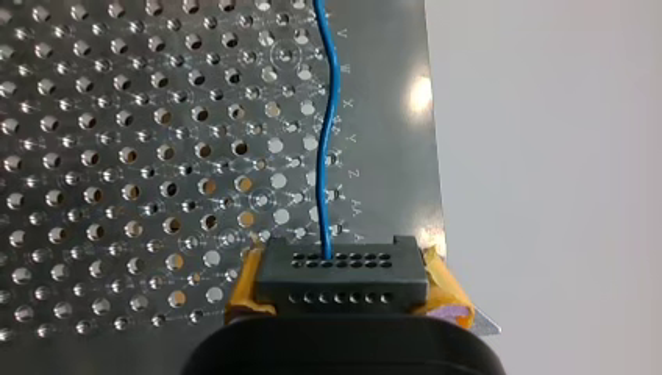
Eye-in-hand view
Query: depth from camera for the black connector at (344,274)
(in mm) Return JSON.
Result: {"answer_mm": 111}
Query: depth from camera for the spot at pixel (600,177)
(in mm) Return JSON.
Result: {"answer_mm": 288}
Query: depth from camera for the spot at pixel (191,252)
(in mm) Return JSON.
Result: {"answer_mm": 259}
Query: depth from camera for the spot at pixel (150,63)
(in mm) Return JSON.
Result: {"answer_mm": 261}
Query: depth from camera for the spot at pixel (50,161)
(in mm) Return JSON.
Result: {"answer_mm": 255}
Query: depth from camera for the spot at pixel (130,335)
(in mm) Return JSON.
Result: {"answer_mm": 255}
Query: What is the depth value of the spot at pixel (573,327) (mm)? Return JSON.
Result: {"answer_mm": 291}
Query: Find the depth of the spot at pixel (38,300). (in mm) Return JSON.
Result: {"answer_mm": 252}
